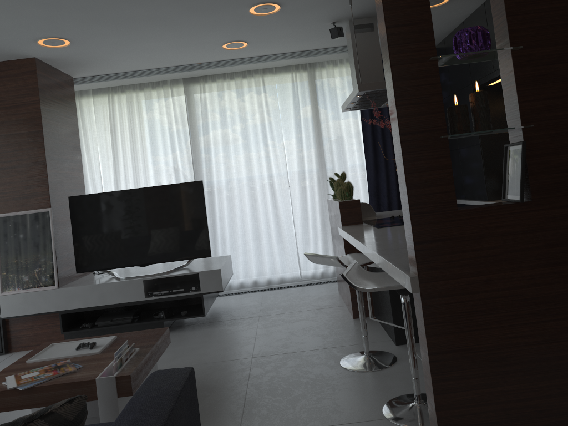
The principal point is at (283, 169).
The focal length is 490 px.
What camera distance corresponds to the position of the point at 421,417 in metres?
2.24

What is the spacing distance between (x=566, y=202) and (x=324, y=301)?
10.5ft

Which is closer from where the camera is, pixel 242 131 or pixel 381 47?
pixel 381 47

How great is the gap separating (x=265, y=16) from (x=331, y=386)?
2828 millimetres

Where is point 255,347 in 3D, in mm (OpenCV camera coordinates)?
(-209, 1304, 3584)

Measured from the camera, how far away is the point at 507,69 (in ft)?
6.10

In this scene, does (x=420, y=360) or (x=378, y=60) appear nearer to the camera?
(x=420, y=360)

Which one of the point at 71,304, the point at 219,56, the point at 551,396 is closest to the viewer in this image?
the point at 551,396

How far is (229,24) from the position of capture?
13.5 ft

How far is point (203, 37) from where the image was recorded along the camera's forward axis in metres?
4.39

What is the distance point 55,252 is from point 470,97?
149 inches

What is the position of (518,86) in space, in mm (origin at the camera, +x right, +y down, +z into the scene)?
(867, -304, 1809)

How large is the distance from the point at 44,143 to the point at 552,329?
409cm

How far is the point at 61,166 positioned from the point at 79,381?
2.74 metres

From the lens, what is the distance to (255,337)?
12.6 ft

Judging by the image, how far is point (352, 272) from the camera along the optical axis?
2413 mm

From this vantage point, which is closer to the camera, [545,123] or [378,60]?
[545,123]

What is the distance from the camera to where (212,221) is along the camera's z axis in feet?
18.8

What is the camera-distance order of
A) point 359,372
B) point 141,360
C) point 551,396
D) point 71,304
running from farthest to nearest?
1. point 71,304
2. point 359,372
3. point 141,360
4. point 551,396

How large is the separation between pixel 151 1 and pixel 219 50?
4.55 feet

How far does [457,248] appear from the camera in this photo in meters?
1.79

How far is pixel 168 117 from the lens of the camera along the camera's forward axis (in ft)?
19.0

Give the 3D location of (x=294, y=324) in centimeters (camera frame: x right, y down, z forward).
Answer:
(8, 129, 405)
